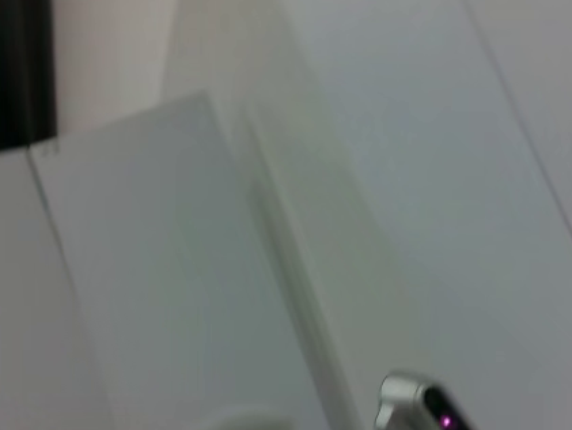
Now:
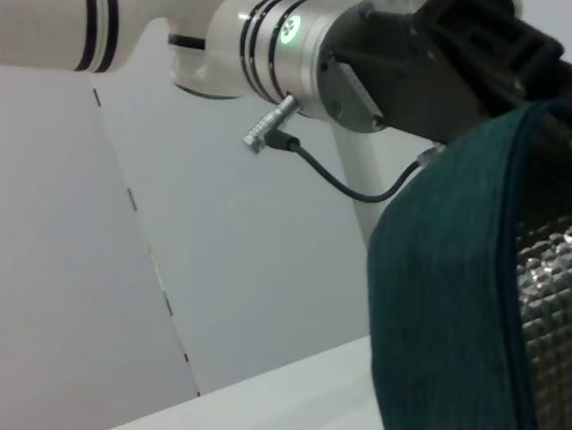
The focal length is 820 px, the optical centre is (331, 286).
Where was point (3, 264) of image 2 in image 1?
out of view
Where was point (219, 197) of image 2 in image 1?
out of view
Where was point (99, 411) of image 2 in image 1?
out of view
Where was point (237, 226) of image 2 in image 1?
out of view
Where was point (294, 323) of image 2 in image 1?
out of view
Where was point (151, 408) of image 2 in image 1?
out of view
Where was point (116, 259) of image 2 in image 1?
out of view
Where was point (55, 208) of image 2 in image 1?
out of view
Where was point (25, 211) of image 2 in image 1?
out of view
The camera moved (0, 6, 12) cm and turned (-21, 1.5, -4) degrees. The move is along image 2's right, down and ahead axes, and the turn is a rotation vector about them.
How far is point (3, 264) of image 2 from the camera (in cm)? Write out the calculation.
In image 1: out of view, so can't triangulate
Estimated depth ~ 133.7 cm
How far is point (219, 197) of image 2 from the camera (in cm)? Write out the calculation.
In image 1: out of view, so can't triangulate
Estimated depth ~ 134.9 cm
